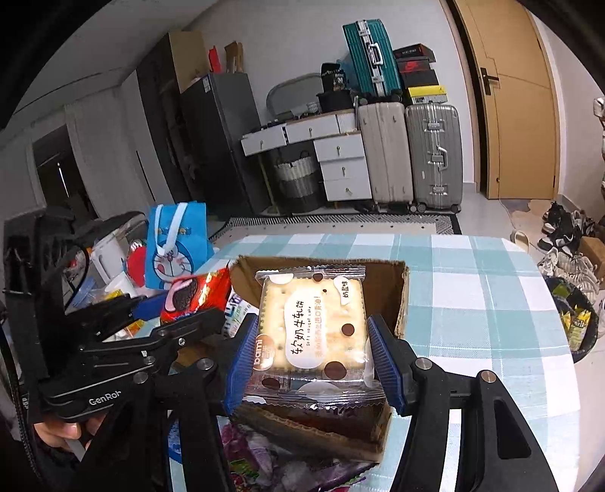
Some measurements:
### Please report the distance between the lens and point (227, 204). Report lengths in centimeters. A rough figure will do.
Approx. 243 cm.

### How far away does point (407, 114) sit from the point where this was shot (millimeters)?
Approx. 1324 mm.

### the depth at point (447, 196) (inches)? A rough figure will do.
Approx. 60 in.

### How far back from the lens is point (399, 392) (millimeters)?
Approx. 67 mm.

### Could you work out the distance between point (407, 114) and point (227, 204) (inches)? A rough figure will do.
Approx. 79 in.

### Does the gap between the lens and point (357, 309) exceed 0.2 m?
No.

